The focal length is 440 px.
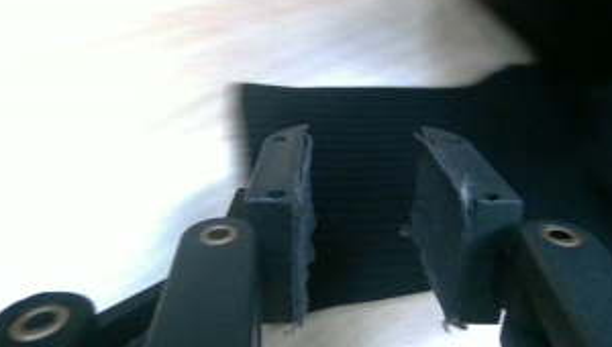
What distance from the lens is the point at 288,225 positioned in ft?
0.24

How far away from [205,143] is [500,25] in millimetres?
142

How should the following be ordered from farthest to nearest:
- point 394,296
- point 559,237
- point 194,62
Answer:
point 194,62
point 394,296
point 559,237

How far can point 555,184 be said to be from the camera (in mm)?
156

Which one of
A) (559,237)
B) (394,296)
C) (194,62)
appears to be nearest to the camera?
(559,237)

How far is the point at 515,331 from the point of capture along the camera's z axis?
0.07 m

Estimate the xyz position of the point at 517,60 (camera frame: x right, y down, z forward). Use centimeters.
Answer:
(9.1, -4.9, 18.5)

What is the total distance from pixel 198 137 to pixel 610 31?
166mm

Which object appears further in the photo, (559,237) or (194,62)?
(194,62)

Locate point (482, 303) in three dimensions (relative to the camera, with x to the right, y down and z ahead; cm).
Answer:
(3.1, 2.2, 7.7)

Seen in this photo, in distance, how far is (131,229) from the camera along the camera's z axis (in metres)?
0.12

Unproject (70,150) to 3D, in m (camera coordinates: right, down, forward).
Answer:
(-0.070, -0.007, 0.133)

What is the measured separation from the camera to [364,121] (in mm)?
151

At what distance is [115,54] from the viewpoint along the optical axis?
15.2 cm

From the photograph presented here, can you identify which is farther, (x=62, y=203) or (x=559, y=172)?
(x=559, y=172)

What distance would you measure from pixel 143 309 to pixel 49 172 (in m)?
0.08

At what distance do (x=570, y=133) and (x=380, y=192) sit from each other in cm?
9.5

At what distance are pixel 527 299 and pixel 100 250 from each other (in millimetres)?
104

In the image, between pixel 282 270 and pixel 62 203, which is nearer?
pixel 282 270

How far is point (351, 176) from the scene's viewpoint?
0.435ft

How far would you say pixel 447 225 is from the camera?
0.265ft

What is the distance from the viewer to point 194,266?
0.06m
